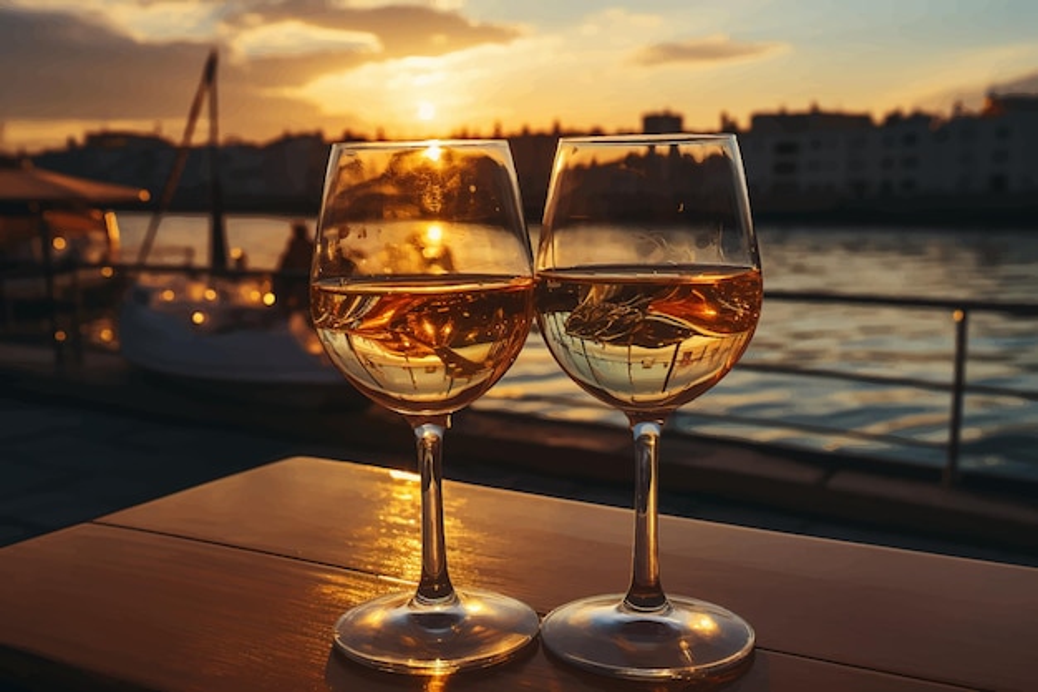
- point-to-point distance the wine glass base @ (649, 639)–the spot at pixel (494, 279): 15 cm.
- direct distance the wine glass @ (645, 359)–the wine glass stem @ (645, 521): 6 cm.
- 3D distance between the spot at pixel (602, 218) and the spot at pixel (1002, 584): 24 cm.
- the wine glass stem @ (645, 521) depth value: 64 cm.
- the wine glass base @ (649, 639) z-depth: 64 cm.
